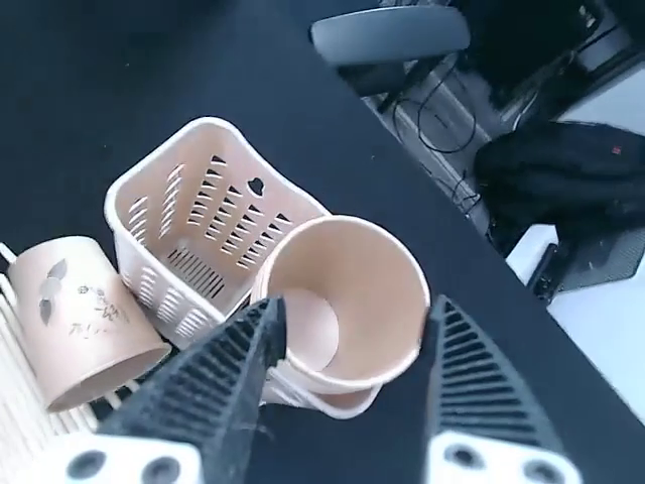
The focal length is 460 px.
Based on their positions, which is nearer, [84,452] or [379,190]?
[84,452]

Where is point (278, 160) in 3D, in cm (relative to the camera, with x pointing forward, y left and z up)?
(39.1, 3.3, 6.4)

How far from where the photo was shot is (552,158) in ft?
2.66

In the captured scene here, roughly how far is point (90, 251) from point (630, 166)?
83.1cm

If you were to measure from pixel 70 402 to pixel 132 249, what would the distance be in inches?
5.42

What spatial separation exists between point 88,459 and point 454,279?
1.235ft

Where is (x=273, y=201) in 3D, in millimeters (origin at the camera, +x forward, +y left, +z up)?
(241, 23, 18)

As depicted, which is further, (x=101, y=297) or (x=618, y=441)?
(x=618, y=441)

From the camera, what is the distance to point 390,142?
43.4 centimetres

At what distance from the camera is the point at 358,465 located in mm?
345

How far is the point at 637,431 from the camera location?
43.8cm

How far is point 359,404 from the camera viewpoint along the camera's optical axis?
194 millimetres

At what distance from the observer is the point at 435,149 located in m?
0.96

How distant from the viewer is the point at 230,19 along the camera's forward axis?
1.363 ft

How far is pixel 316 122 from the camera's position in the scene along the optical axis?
0.41 meters

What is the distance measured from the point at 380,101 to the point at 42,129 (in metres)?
0.69

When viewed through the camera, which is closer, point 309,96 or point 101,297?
point 101,297

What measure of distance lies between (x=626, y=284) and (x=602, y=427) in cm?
33.1

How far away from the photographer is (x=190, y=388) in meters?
0.09

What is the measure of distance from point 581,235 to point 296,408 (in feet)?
2.11

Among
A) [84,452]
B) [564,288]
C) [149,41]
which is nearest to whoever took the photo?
[84,452]

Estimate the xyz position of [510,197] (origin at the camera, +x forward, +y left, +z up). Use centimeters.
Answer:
(85.8, -36.1, 7.3)

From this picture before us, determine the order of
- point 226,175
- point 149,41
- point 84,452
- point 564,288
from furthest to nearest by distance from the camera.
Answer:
point 564,288, point 149,41, point 226,175, point 84,452
